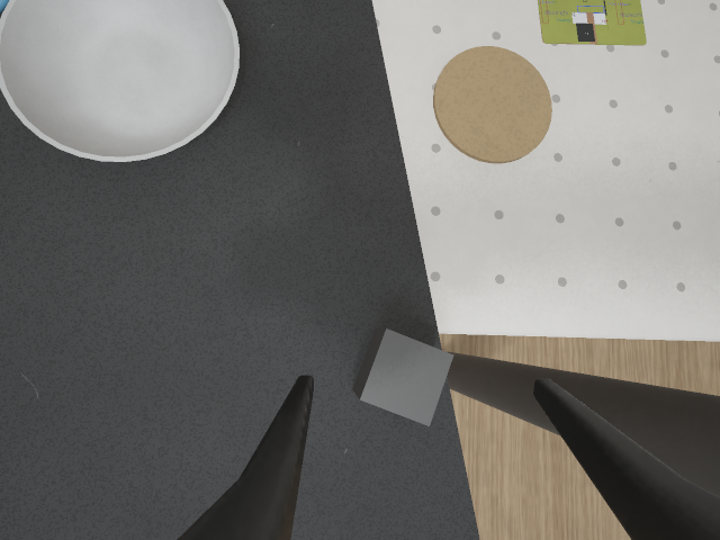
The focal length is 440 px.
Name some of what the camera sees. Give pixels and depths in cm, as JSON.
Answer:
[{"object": "block", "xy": [403, 376], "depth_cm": 24.7}, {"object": "card", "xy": [592, 21], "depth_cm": 34.2}, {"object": "coaster", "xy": [492, 105], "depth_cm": 31.9}, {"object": "bowl", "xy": [117, 72], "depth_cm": 28.9}]

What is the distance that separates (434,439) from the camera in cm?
28.5

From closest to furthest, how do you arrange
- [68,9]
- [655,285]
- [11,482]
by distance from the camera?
[11,482] → [68,9] → [655,285]

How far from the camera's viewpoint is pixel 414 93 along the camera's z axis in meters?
0.32

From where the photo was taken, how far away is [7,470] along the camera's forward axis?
0.26 metres

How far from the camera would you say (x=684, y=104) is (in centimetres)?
34.3

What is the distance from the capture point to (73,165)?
0.924 ft

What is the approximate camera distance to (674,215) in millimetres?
329

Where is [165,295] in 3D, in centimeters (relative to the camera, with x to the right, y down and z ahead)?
(-12.2, 1.6, 27.8)

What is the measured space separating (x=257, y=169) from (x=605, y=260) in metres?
0.25

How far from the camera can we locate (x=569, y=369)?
1.19m

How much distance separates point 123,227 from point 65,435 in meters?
0.13

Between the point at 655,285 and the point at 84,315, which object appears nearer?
the point at 84,315

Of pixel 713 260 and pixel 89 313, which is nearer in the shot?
pixel 89 313

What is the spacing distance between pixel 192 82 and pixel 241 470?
25.0 cm

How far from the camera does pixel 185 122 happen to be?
0.937 ft

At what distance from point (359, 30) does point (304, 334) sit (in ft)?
0.71

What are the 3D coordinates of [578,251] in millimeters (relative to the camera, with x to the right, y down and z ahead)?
(156, -13, 316)
